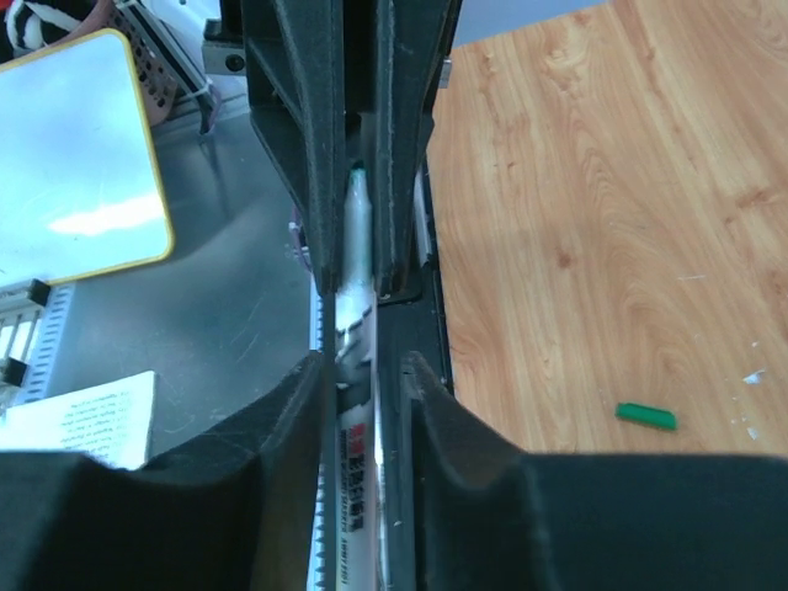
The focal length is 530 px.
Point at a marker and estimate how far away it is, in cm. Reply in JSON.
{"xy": [355, 457], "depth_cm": 13.1}
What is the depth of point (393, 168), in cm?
11.7
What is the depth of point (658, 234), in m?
0.470
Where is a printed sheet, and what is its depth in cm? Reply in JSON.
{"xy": [79, 418], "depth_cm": 56.5}
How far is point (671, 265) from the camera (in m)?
0.453
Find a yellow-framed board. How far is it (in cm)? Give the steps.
Pixel: (40, 161)
Endpoints: (14, 59), (70, 280)
Apparent size = √((70 − 14)² + (280 − 59)²) = 228 px
Real size ≈ 28.1 cm
Depth = focal length × real size ÷ apparent size = 530 × 28.1 ÷ 228 = 65.3 cm
